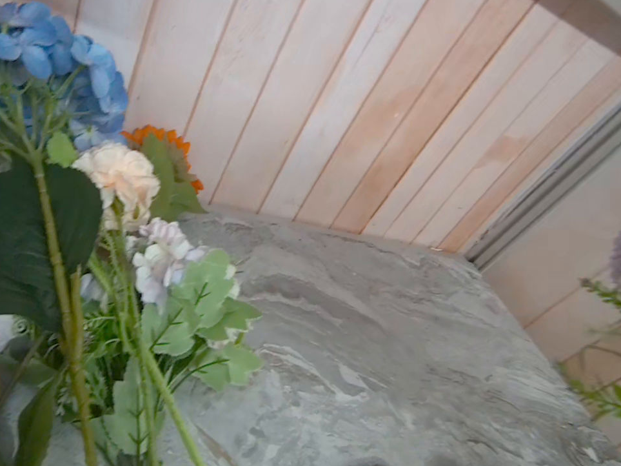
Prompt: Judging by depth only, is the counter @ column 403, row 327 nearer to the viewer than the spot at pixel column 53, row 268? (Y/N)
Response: N

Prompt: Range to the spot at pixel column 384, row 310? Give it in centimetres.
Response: around 59.0 centimetres

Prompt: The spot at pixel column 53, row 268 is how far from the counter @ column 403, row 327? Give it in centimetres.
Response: around 43.8 centimetres

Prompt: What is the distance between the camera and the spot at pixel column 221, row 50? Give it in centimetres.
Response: around 45.8 centimetres

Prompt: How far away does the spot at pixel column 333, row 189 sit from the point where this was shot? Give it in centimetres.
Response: around 66.2 centimetres

